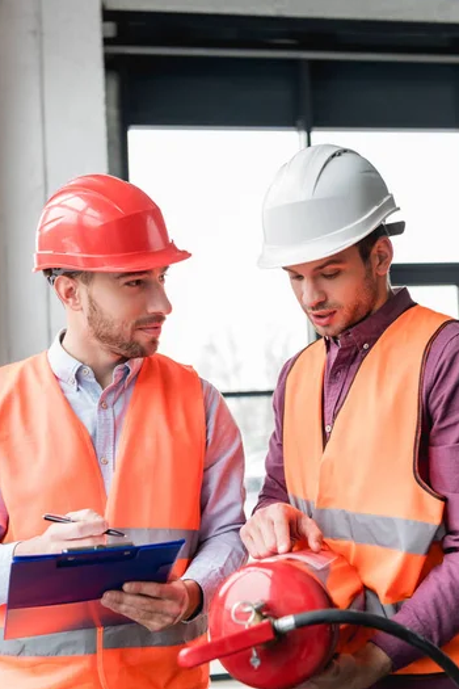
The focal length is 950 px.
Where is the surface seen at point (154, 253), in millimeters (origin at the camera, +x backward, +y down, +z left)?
(-2028, -193, 160)

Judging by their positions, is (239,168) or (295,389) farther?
(239,168)

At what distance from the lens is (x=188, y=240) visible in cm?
455

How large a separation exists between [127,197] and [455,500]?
0.94 metres

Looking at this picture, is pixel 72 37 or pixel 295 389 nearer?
pixel 295 389

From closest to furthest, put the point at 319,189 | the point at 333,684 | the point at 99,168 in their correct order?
1. the point at 333,684
2. the point at 319,189
3. the point at 99,168

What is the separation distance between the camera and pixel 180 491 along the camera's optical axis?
6.46ft

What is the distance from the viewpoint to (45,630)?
1772 mm

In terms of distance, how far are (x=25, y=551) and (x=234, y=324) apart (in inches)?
112

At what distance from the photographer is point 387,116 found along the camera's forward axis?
4.73 metres

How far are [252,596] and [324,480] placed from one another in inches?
17.0

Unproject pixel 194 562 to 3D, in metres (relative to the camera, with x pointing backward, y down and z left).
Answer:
(-1.94, 0.44, 0.07)

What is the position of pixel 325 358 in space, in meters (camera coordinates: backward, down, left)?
(-1.95, 0.03, -0.20)

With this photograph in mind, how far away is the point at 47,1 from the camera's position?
13.1ft

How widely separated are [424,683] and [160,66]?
11.5 ft

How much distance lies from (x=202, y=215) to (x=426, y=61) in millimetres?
1380

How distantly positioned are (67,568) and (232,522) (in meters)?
0.55

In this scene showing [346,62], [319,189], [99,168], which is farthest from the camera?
[346,62]

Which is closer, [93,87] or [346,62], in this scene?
[93,87]

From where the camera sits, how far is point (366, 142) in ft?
15.5

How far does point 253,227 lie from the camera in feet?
15.1

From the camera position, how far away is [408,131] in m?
4.76

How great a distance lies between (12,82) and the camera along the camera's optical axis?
3.94 meters
